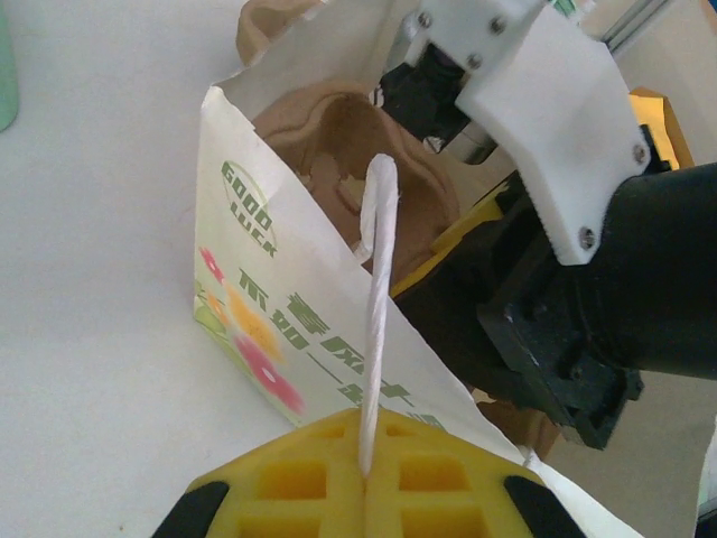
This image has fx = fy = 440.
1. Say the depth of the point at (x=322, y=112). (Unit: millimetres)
I'd say 204 millimetres.
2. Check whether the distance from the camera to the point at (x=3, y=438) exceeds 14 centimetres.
yes
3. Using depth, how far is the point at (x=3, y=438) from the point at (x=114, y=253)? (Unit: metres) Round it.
The distance is about 0.15 metres.
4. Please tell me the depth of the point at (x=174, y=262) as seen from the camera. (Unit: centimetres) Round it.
About 37 centimetres from the camera.
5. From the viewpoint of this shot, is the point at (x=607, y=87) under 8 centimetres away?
no
